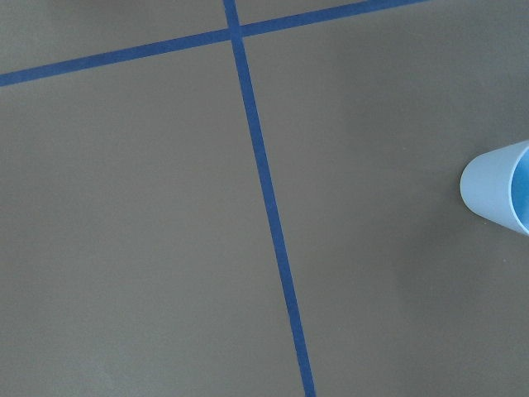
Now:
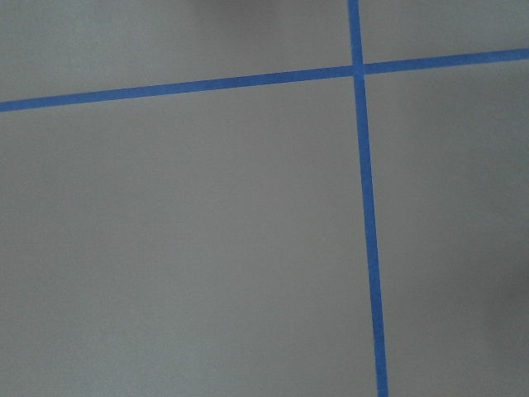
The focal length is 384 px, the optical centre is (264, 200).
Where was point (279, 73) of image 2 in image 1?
[150, 44]
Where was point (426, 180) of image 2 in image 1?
[321, 144]
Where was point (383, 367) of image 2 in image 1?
[302, 342]
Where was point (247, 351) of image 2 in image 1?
[159, 349]
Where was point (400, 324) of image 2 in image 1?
[313, 296]
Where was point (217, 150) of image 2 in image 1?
[93, 137]
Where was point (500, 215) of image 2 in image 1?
[398, 170]
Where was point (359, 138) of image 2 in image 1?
[246, 107]
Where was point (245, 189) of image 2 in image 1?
[131, 177]
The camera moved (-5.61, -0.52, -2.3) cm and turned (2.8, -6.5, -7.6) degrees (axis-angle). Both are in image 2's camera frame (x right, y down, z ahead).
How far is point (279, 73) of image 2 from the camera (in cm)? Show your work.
In image 1: (150, 44)
Lens distortion: small
Without the rotation = (150, 44) rotated by (-2.8, 6.5, 7.6) degrees = (217, 59)
Disparity in x = 217 - 279 = -62 px
Pixels from centre = 217 - 264 = -47 px
Depth = (focal length * move right - pixels from centre * move ahead) / disparity = (384 * (-5.61) - (-47) * (-2.3)) / (-62) = (-2154.24 - 108.1) / (-62) = -2262.34 / (-62) = 36.5 cm
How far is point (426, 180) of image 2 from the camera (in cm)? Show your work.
In image 1: (321, 144)
Lens distortion: small
Without the rotation = (321, 144) rotated by (-2.8, 6.5, 7.6) degrees = (372, 173)
Disparity in x = 372 - 426 = -54 px
Pixels from centre = 372 - 264 = 108 px
Depth = (focal length * move right - pixels from centre * move ahead) / disparity = (384 * (-5.61) - 108 * (-2.3)) / (-54) = (-2154.24 - (-248.4)) / (-54) = -1905.84 / (-54) = 35.3 cm
